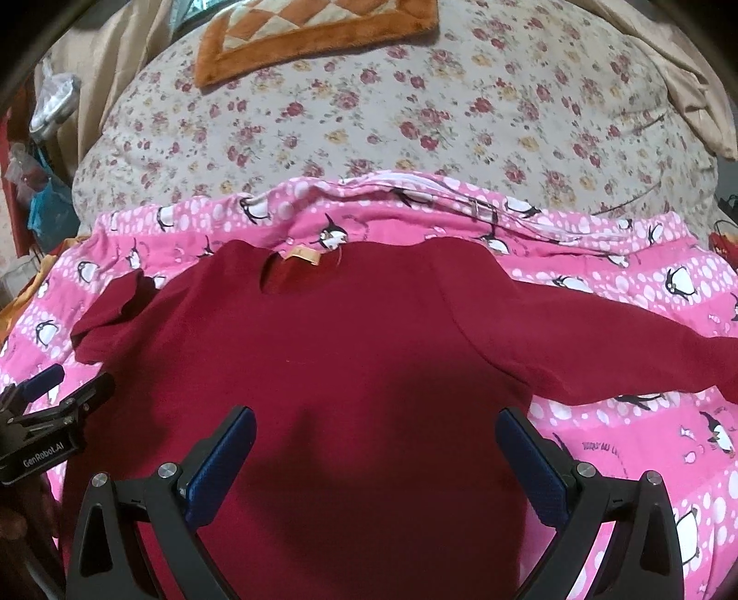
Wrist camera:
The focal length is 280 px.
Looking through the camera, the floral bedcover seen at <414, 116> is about 11.4 in away.
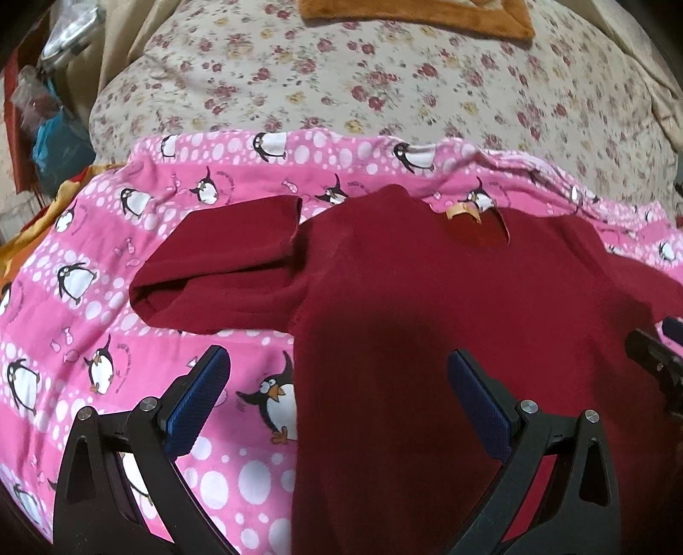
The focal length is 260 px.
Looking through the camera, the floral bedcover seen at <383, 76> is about 11.2 in away.
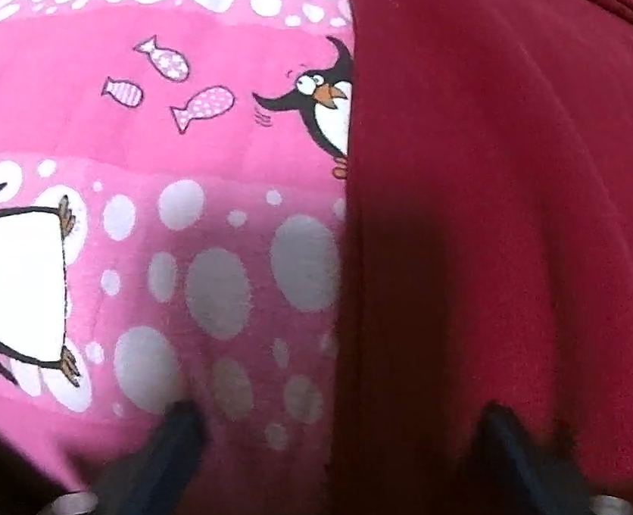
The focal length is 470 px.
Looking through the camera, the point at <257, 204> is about 4.9 in away.
